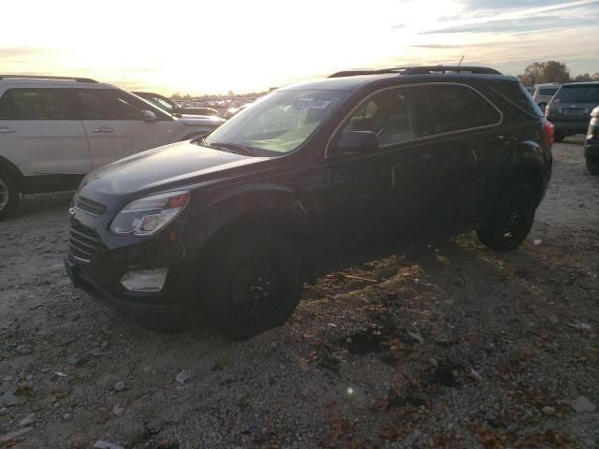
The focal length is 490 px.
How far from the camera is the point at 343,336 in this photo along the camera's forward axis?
352 centimetres

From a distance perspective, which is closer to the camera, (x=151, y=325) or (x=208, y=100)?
(x=151, y=325)

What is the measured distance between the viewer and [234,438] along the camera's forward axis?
2553 millimetres

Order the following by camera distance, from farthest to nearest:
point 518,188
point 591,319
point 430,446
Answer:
point 518,188 → point 591,319 → point 430,446

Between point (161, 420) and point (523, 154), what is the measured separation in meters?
4.03

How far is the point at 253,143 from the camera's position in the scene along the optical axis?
4.03 meters

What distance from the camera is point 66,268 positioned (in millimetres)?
3531

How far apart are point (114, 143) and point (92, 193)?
4.67 m

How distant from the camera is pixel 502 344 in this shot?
134 inches

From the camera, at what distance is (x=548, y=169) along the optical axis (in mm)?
5172

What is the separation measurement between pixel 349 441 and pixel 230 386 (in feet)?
2.72

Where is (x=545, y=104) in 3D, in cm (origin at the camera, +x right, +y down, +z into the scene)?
(845, -414, 1692)

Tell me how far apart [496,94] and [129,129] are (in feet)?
18.3

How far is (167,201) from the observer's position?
3064 millimetres

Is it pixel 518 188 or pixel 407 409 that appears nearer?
pixel 407 409

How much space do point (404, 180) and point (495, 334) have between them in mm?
1345

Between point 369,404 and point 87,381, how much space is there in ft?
5.71

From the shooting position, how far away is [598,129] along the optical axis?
348 inches

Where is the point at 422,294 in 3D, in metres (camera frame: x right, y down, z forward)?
(1.05, 0.59, 4.18)

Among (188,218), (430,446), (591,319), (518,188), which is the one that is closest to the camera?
(430,446)

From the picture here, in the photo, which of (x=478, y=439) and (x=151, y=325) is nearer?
(x=478, y=439)

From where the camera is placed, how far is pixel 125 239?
304cm

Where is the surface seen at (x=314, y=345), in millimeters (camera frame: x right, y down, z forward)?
(107, 837, 3395)
